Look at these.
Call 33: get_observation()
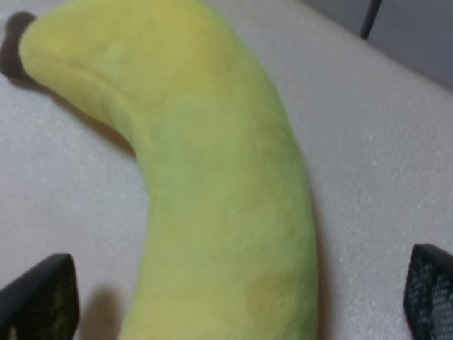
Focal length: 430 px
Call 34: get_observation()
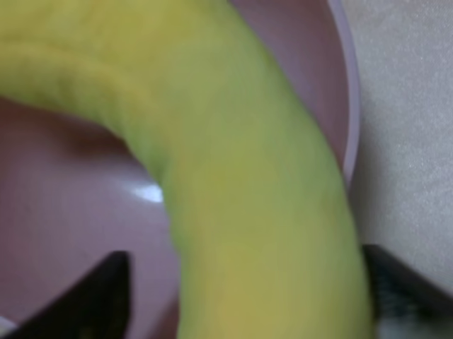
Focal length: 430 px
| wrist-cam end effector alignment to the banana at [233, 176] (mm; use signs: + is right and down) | [-1, -34] |
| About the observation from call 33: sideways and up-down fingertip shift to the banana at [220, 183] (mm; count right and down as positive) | [-4, -32] |
